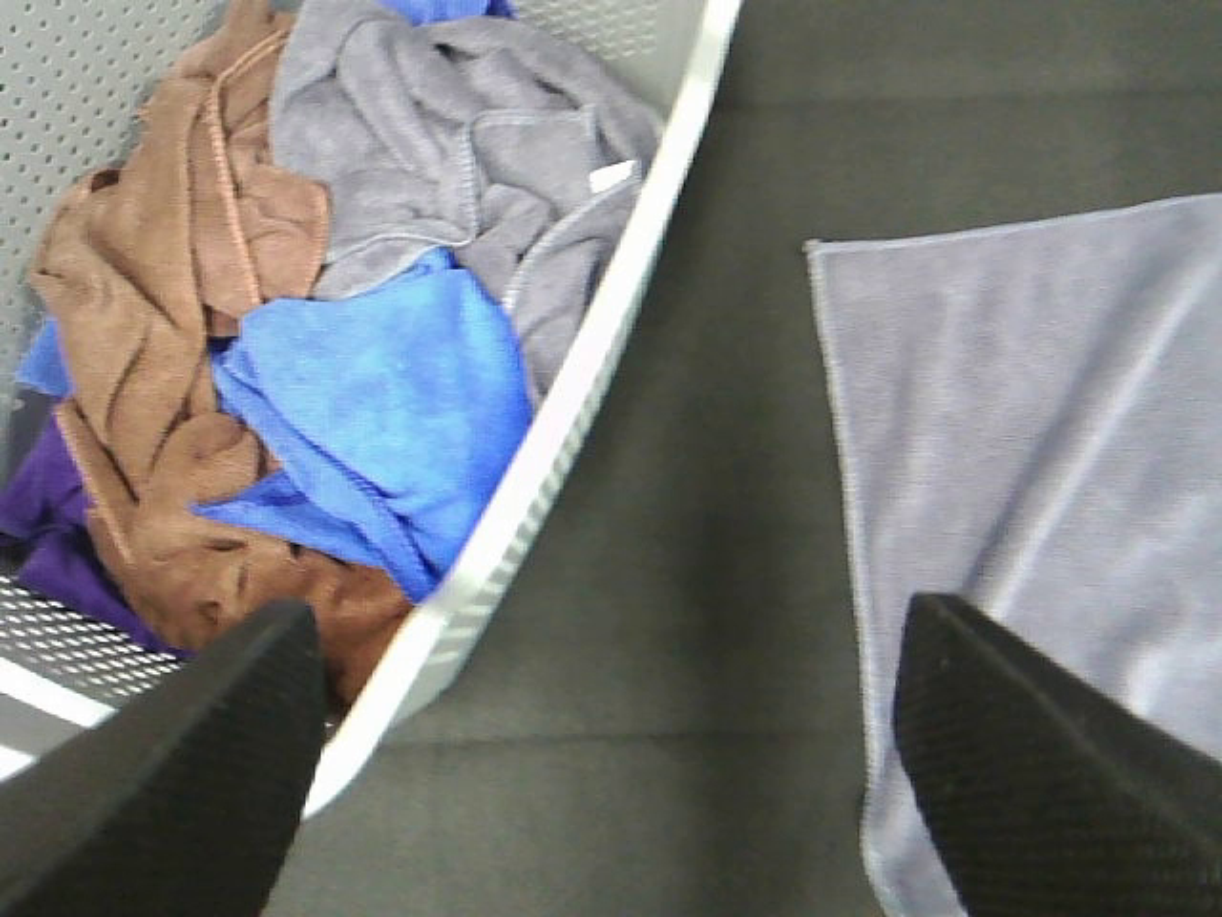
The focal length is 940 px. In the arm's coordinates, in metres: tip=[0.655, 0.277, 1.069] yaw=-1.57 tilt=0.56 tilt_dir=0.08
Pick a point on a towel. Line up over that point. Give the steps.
Towel: pixel (388, 402)
Spot straight below the gripper: (623, 617)
Offset right in the picture ~ -0.101 m
Offset up in the picture ~ 0.089 m
Picture right, in the arm's axes = (cos(yaw), sin(yaw)) = (cos(-1.57), sin(-1.57)) = (0.001, -1.000)
Picture up, in the arm's axes = (-sin(yaw), cos(yaw)) = (1.000, 0.001)
Move = offset right * picture right + offset up * picture up = -0.101 * (0.001, -1.000) + 0.089 * (1.000, 0.001) = (0.089, 0.101) m
Goal = tip + move = (0.655, 0.277) + (0.089, 0.101) = (0.744, 0.378) m
Distance to move = sqrt(0.089**2 + 0.101**2) = 0.135 m
Lined up before the move (within 0.02 m)? 0.135 >= 0.02, so no
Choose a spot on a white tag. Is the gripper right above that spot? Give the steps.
White tag: pixel (608, 176)
Spot straight below the gripper: (623, 617)
Offset right in the picture ~ -0.009 m
Offset up in the picture ~ 0.200 m
Picture right, in the arm's axes = (cos(yaw), sin(yaw)) = (cos(-1.57), sin(-1.57)) = (0.001, -1.000)
Picture up, in the arm's axes = (-sin(yaw), cos(yaw)) = (1.000, 0.001)
Move = offset right * picture right + offset up * picture up = -0.009 * (0.001, -1.000) + 0.200 * (1.000, 0.001) = (0.200, 0.009) m
Goal = tip + move = (0.655, 0.277) + (0.200, 0.009) = (0.855, 0.286) m
Distance to move = sqrt(0.200**2 + 0.009**2) = 0.200 m
Lined up (within 0.02 m)? 0.200 >= 0.02, so no
